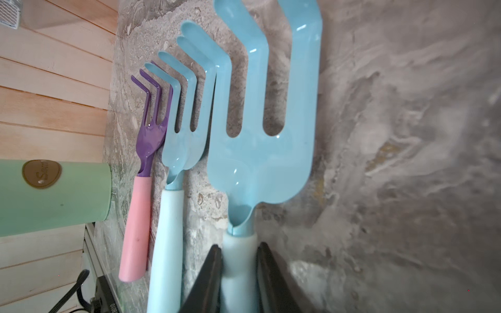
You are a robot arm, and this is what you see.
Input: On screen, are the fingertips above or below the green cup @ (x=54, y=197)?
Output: The fingertips appear below the green cup @ (x=54, y=197) in the camera image.
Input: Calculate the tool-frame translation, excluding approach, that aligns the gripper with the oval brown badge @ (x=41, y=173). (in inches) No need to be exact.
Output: It's 12 in to the left and 2 in down.
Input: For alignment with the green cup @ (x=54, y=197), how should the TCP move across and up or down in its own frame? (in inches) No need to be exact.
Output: To line the gripper up with the green cup @ (x=54, y=197) in its own frame, it should move 11 in to the left and 3 in down.
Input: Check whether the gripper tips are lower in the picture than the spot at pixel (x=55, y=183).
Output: Yes.
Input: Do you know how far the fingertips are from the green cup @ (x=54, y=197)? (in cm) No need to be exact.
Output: 33 cm away.
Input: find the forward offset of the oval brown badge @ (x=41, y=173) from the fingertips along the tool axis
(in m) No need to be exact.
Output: I'd say 0.16 m.
